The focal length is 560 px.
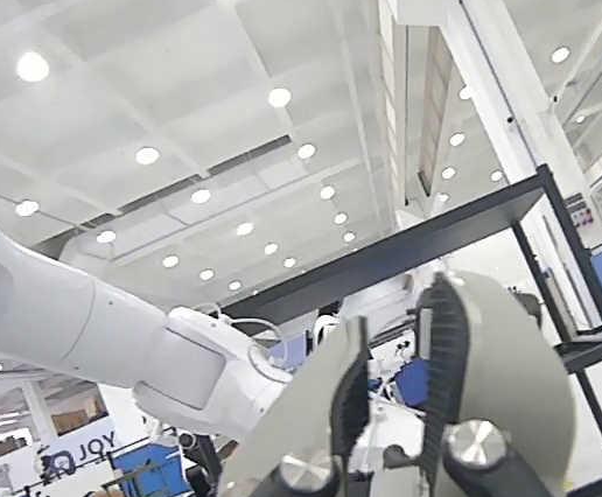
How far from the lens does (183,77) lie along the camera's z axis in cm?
530.4

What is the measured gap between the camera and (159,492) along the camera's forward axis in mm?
3574

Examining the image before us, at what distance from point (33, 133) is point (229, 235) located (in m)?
2.414

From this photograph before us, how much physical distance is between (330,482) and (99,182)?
6.517 m

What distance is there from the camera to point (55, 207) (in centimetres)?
628.3

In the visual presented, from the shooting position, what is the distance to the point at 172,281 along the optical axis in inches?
284.39

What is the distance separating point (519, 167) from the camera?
12.046ft

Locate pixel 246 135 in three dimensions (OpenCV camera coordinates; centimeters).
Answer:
(-59.9, -114.8, 623.2)

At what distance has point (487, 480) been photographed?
0.076 m

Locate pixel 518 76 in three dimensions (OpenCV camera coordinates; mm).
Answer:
(1399, -1146, 3669)

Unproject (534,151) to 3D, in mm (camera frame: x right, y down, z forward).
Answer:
(1503, -654, 3610)

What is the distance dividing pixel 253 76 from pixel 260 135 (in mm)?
854

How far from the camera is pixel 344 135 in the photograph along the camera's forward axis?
264.47 inches

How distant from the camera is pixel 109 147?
580.1cm

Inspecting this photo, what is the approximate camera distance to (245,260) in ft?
23.437

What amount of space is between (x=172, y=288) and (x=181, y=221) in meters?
0.949
